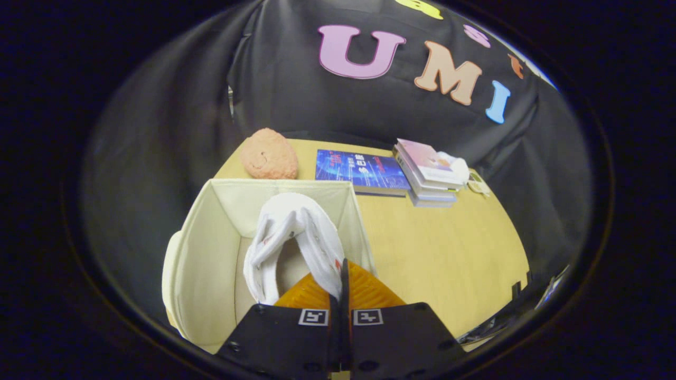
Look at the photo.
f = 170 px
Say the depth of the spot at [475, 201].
0.559 meters
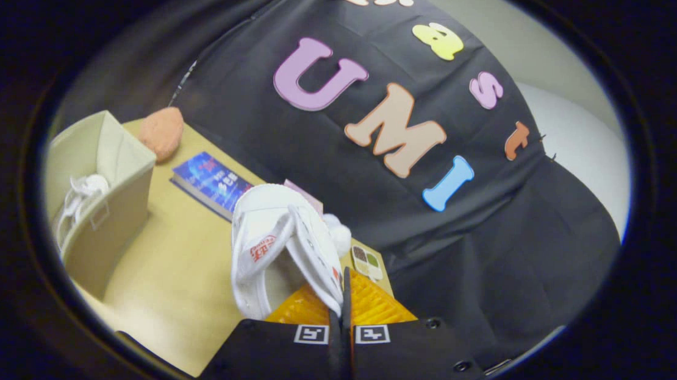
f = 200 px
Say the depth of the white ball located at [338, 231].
0.586 meters
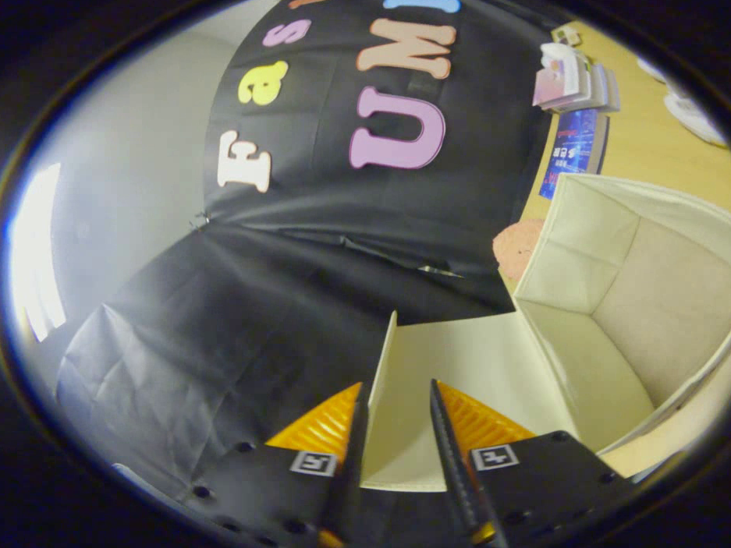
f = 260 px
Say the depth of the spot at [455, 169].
0.708 meters
